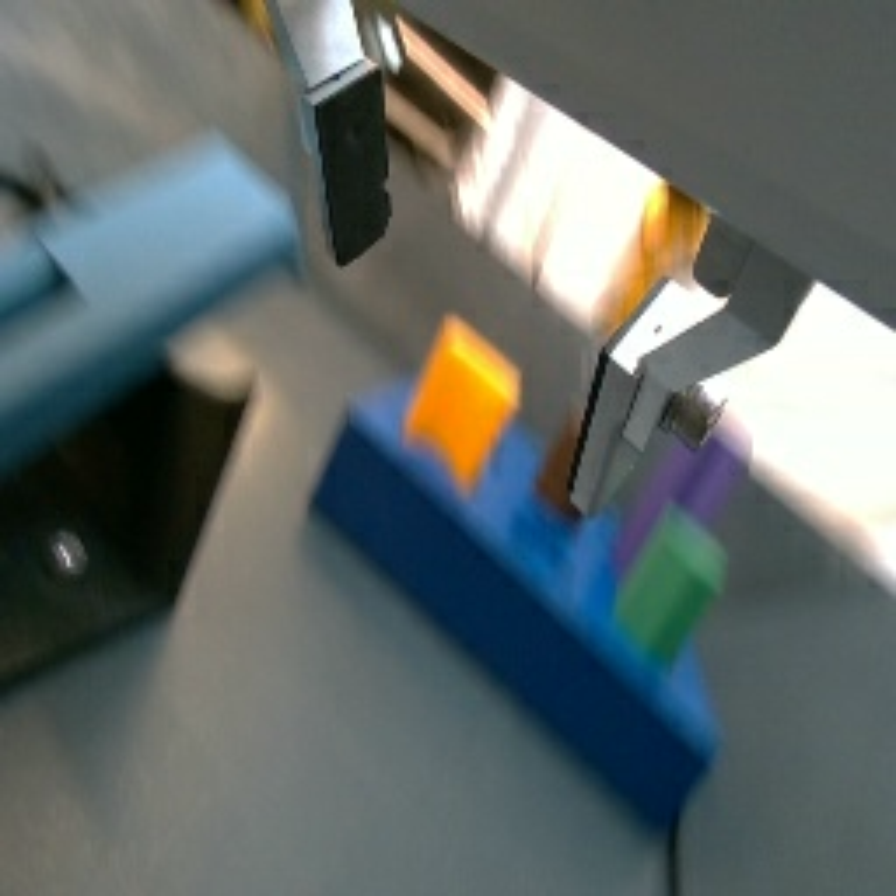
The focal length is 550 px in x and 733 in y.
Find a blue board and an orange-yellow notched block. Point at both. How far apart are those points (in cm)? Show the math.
Blue board: at (526, 589), depth ≈ 28.0 cm
Orange-yellow notched block: at (463, 397), depth ≈ 31.4 cm
Difference in the image plane ≈ 8.2 cm
Depth difference = 31.4 − 28.0 = 3.4 cm
Straight-line distance = √(difference in the image plane² + depth difference²) = √(8.2² + 3.4²) = 8.9 cm
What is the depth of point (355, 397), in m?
0.48
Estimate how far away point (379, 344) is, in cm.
62.4
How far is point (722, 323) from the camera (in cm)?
8.8
